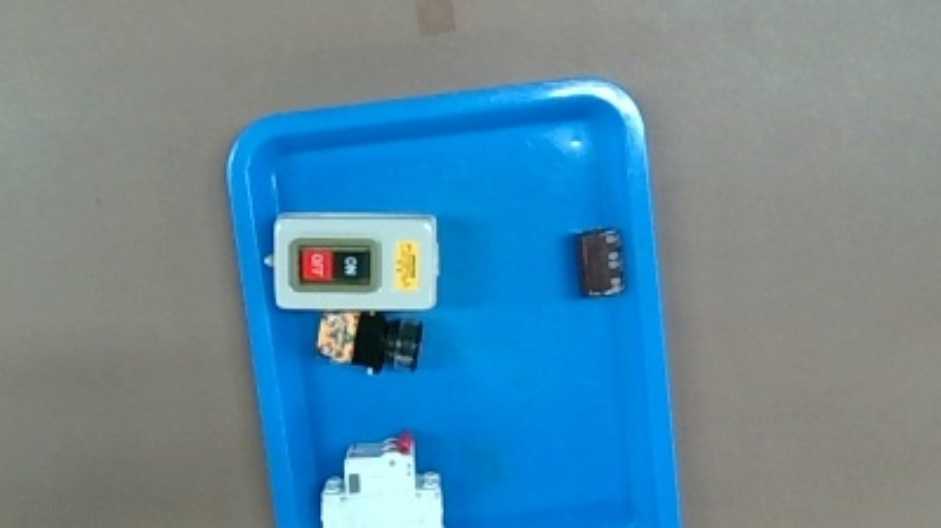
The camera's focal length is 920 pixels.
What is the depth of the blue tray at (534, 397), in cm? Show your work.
Actual size ≈ 26.2 cm
Opposite edges: (255, 372), (660, 324)
Size in the image = √((660 − 255)² + (372 − 324)²) = 408 px
Depth = focal length × actual size ÷ size in the image = 920 × 26.2 ÷ 408 = 59.1 cm
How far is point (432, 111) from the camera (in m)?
0.575
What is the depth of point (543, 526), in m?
0.632
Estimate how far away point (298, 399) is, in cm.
61.0
